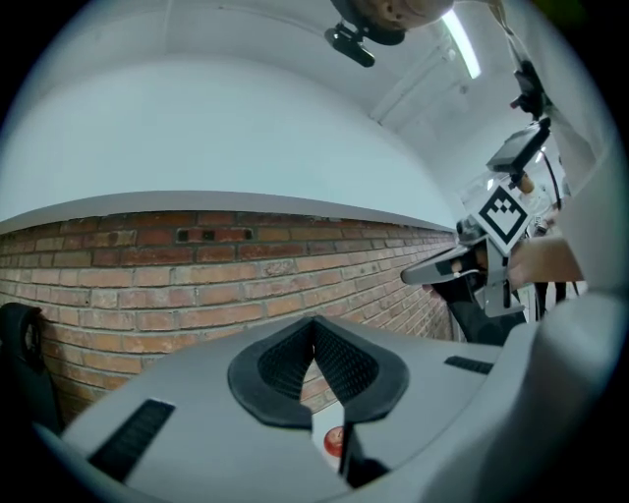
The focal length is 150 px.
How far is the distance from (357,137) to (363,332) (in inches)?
42.05

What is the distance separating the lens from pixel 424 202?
102.6 centimetres

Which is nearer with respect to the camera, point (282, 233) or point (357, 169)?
point (282, 233)

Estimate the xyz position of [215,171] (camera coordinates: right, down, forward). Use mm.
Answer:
(-239, -191, 302)

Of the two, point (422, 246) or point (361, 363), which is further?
point (422, 246)

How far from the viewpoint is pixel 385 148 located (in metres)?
1.010

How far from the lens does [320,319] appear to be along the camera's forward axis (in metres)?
0.099

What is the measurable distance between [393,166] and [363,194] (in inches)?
25.65

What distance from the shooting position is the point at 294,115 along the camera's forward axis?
0.547 meters

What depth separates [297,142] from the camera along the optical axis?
1.573ft

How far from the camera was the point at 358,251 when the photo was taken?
0.645 m

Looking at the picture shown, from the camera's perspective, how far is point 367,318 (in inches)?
21.79

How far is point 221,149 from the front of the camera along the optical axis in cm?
32.5

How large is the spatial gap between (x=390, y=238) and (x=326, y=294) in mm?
561

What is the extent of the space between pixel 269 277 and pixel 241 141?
424 mm

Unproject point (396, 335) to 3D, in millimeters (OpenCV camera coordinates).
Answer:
(51, 53, 76)

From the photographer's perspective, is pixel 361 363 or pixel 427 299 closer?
pixel 361 363

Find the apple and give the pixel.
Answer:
[335, 442]
